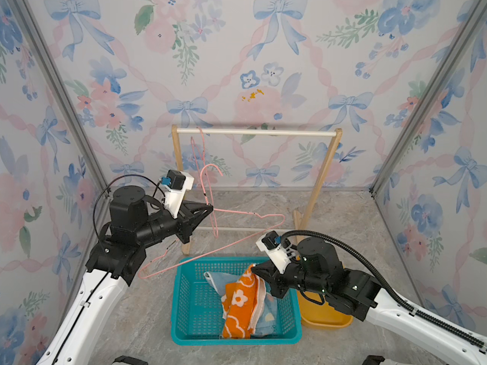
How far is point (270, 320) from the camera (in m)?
0.84
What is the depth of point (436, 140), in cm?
93.0
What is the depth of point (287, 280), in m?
0.63
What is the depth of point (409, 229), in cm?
105.5
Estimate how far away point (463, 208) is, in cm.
81.4
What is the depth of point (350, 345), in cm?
83.5
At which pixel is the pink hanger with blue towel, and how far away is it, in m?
(198, 156), 1.143 m
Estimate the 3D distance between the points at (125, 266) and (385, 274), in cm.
88.8
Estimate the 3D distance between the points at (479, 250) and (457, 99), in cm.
44.7
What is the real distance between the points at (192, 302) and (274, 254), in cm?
40.1
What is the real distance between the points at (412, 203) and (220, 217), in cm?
71.5
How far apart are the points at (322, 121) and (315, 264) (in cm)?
66.8
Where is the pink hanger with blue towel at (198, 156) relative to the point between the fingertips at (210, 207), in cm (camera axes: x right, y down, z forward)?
-7.4, -22.4, 48.3
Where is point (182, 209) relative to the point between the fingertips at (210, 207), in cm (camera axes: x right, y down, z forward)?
-5.7, 0.7, -7.1
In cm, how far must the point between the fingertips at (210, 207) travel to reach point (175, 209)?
11.0
